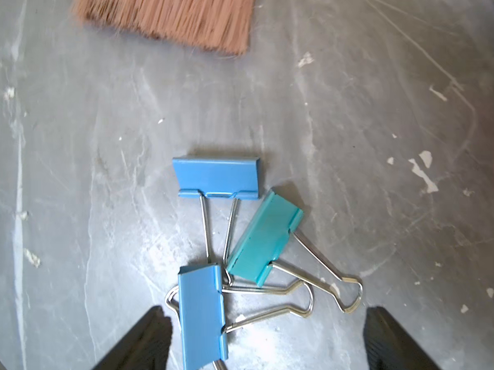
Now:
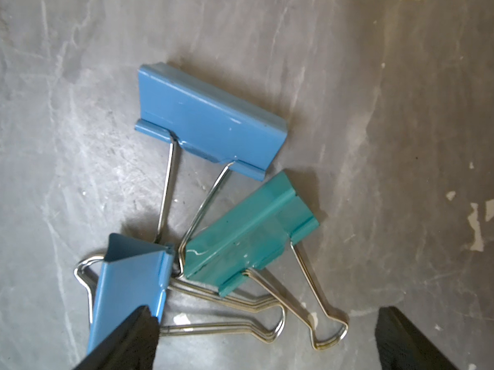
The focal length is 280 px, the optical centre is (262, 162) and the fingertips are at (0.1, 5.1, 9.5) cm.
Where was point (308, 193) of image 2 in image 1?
[293, 197]
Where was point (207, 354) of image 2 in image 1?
[268, 344]
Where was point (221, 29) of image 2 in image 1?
[210, 125]
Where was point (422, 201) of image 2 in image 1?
[372, 172]
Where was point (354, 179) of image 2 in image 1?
[319, 176]
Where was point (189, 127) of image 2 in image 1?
[207, 182]
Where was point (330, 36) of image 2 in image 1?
[269, 103]
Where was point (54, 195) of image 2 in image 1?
[145, 256]
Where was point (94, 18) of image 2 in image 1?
[147, 148]
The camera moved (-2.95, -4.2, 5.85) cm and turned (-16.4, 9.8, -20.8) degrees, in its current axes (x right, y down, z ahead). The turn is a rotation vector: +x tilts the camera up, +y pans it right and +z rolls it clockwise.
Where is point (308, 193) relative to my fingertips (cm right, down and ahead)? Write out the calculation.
Same point in image 1: (293, 197)
Lens distortion: small
With the camera's turn undone = (293, 197) rotated by (16.4, -9.8, 20.8) degrees = (246, 118)
Disparity in y = 118 - 193 = -75 px
Pixels from centre = 118 - 162 = -44 px
Depth = (focal length · move down - pixels from centre · move ahead) / disparity = (280 · (-4.2) - (-44) · 5.85) / (-75) = (-1176 - (-257.4)) / (-75) = -918.6 / (-75) = 12.2 cm
Right of the camera = (x - centre x) · depth / focal length = (308 - 262) · 12.2 / 280 = 2.0 cm
Down from the camera = (y - centre y) · depth / focal length = (193 - 162) · 12.2 / 280 = 1.4 cm
From the fingertips = (right, down, depth) - fingertips = (2.0, 1.4, 12.2) - (0.1, 5.1, 9.5) = (1.9, -3.7, 2.7) cm
Between the fingers? no
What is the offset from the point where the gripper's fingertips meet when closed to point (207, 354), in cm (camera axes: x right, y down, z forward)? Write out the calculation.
Same point in image 1: (268, 344)
Lens distortion: small
With the camera's turn undone = (268, 344) rotated by (16.4, -9.8, 20.8) degrees = (177, 234)
Disparity in y = 234 - 354 = -120 px
Pixels from centre = 234 - 162 = 72 px
Depth = (focal length · move down - pixels from centre · move ahead) / disparity = (280 · (-4.2) - 72 · 5.85) / (-120) = (-1176 - 421.2) / (-120) = -1597.2 / (-120) = 13.3 cm
Right of the camera ≈ -2.6 cm
Down from the camera ≈ 8.6 cm
From the fingertips = (right, down, depth) - fingertips = (-2.6, 8.6, 13.3) - (0.1, 5.1, 9.5) = (-2.7, 3.5, 3.8) cm
Between the fingers? no
